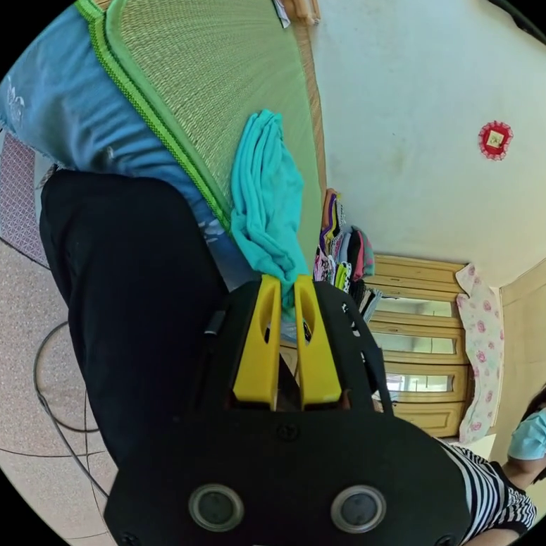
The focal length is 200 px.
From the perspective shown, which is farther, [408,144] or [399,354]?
[399,354]

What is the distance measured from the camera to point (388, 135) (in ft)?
4.334

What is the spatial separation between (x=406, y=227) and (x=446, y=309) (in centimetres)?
145.6

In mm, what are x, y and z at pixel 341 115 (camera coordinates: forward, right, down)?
(1328, 550, -1346)

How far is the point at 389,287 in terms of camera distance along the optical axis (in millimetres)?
2600

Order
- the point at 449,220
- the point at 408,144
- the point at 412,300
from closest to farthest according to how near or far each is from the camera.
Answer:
the point at 408,144
the point at 449,220
the point at 412,300

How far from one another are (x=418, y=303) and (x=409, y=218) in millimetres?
1298

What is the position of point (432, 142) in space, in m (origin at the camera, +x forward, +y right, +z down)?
(1.169, 1.373, -1.179)

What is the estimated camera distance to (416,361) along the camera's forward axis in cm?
210.0

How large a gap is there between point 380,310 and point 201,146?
2.907 m

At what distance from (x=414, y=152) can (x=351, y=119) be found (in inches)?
26.12

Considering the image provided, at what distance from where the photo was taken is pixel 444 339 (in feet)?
6.887

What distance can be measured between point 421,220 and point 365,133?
1330 millimetres

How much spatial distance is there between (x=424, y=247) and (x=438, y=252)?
0.924 ft

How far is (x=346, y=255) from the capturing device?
2.330m

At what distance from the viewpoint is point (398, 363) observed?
2.167 metres

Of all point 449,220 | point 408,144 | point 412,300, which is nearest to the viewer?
point 408,144

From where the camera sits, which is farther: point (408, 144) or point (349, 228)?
point (349, 228)

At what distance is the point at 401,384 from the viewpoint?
6.742ft

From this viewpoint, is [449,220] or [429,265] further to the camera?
[429,265]

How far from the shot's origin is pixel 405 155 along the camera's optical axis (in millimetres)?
1413

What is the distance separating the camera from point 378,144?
1.438m

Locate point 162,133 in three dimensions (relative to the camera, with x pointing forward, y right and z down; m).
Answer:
(0.206, -0.150, -0.186)
